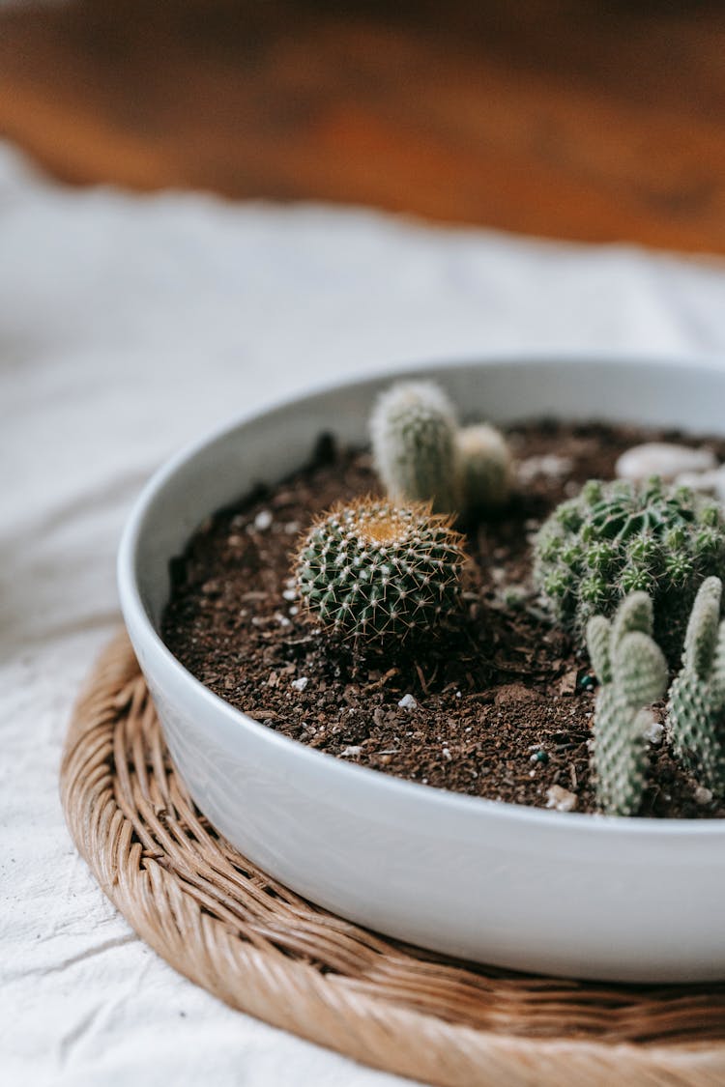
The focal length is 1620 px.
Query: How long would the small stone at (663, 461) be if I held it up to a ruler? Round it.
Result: I'd guess 3 cm.
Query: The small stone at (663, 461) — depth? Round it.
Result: That's 55 cm.
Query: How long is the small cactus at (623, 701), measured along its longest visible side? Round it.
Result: Around 5 cm long.
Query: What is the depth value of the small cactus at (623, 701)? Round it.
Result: About 38 cm.
